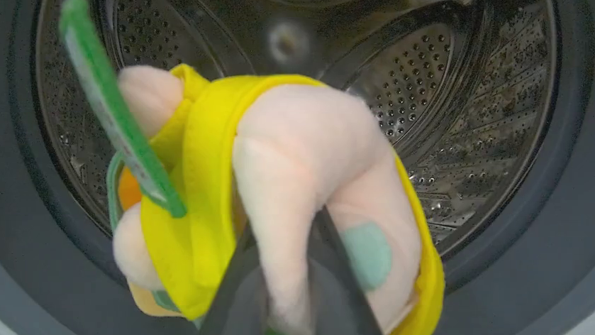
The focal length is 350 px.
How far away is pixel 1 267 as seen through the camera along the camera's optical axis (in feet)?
0.513

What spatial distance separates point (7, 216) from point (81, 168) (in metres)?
0.083

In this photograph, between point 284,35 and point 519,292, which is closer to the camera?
point 519,292

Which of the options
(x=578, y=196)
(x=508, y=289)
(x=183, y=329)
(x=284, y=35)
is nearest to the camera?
(x=578, y=196)

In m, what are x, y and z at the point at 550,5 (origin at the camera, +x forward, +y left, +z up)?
(0.173, -0.129, 0.083)

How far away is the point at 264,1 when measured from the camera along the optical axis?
18.30 inches

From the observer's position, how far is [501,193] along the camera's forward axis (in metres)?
0.234

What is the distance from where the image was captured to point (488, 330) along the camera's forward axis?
7.91 inches

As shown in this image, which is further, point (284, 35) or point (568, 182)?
point (284, 35)

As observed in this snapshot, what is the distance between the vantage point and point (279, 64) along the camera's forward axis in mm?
508

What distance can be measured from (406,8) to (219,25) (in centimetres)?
25.6

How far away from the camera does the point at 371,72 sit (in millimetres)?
517

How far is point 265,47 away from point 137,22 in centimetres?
17.4

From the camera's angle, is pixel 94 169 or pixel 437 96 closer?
pixel 94 169

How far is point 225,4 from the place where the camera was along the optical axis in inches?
18.30

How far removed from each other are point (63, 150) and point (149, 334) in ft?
0.440

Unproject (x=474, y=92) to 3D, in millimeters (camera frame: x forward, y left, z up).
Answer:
(477, -243, 103)

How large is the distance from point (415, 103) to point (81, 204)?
1.535 feet

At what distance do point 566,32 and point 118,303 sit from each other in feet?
0.988

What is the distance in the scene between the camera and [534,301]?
7.38 inches

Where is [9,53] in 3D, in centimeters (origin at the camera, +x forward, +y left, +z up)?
(16.0, 13.6, 5.4)

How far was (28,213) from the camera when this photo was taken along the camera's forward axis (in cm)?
18.3

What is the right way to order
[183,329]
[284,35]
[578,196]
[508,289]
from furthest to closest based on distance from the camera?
[284,35] > [183,329] > [508,289] > [578,196]
